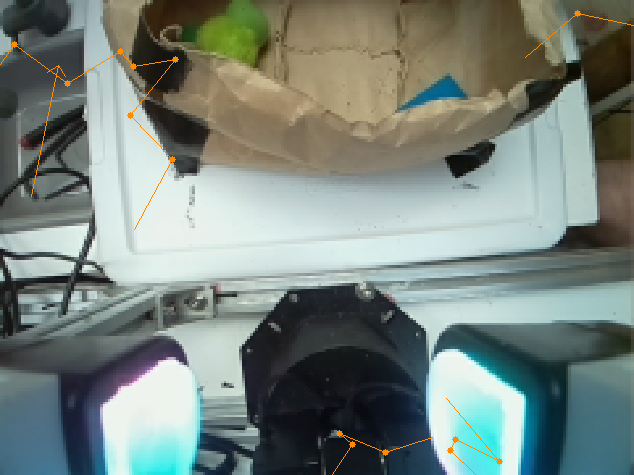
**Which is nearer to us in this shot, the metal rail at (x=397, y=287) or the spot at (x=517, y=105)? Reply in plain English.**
Measured from the camera, the closer of the metal rail at (x=397, y=287) and the spot at (x=517, y=105) is the spot at (x=517, y=105).

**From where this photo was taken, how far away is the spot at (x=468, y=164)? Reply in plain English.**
The spot at (x=468, y=164) appears at a camera distance of 27.4 cm.

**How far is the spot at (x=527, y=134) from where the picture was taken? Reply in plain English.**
The distance from the camera to the spot at (x=527, y=134) is 28.4 cm.

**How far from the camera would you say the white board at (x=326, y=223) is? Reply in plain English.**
As far as I can tell, the white board at (x=326, y=223) is 28.6 cm from the camera.

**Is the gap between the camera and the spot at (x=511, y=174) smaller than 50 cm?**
Yes

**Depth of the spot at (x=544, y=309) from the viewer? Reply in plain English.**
Along the camera's viewing axis, the spot at (x=544, y=309) is 28.2 cm out.

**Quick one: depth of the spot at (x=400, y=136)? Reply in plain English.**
The distance from the camera to the spot at (x=400, y=136) is 16.3 cm.

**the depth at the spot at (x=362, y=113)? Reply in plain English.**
The spot at (x=362, y=113) lies at roughly 28.1 cm from the camera.

